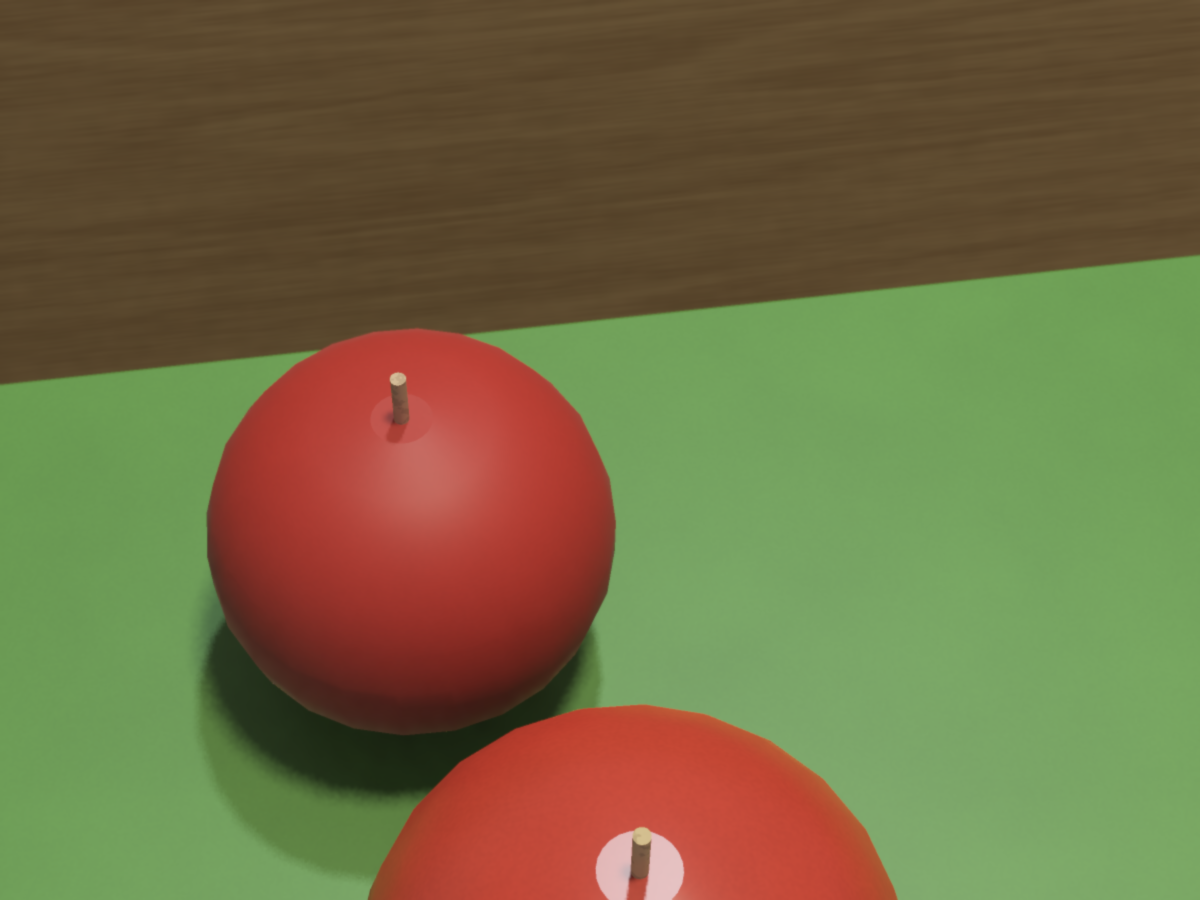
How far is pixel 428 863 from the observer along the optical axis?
0.304 metres

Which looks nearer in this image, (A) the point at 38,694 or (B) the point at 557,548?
(B) the point at 557,548

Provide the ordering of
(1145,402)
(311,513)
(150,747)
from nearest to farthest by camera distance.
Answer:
(311,513) < (150,747) < (1145,402)

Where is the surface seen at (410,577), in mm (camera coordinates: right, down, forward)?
(-29, 20, 342)

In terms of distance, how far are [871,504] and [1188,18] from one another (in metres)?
0.347

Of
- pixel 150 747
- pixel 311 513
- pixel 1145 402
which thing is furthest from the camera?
pixel 1145 402

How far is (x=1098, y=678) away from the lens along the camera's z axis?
39.7 cm

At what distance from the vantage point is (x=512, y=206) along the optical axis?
725mm

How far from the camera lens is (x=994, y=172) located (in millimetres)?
748

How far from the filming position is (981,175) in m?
0.748

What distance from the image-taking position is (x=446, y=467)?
0.346 m

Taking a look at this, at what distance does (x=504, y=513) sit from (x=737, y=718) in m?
0.071

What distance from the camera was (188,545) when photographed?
1.351ft

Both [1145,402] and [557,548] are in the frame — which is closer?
[557,548]

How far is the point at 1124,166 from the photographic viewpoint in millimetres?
756

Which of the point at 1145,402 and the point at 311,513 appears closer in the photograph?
the point at 311,513

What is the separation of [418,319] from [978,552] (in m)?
0.381

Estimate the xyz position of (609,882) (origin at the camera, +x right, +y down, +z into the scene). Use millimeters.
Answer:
(1, 57, 291)

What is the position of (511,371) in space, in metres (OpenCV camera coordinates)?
(-0.015, -0.013, 0.364)

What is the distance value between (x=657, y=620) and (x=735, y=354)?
65 mm

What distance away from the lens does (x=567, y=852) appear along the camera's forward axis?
29.5 centimetres

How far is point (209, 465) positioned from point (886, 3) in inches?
13.12

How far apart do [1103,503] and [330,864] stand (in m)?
0.161
